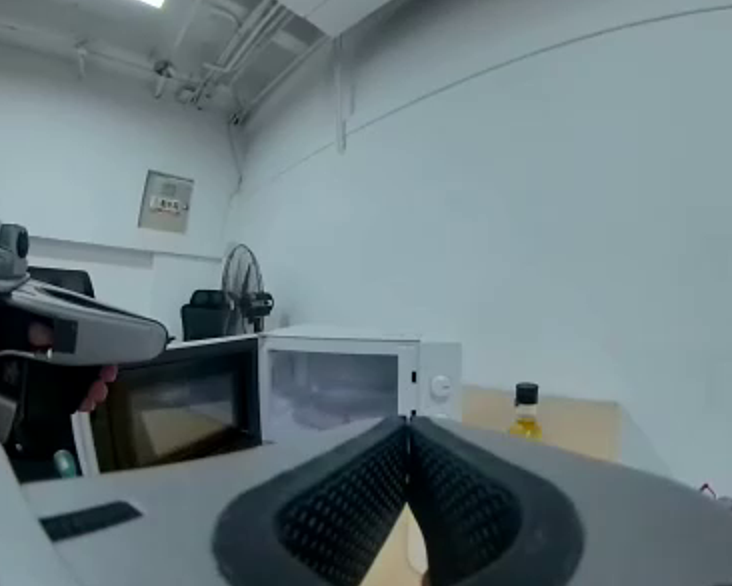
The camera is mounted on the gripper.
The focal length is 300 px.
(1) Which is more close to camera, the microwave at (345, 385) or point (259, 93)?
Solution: the microwave at (345, 385)
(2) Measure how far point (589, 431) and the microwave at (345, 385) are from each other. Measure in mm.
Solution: 636mm
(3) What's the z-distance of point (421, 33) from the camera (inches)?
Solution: 54.0in
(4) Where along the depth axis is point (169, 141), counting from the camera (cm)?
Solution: 244.6cm
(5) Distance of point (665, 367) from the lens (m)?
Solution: 0.633m
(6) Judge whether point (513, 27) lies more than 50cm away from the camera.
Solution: yes
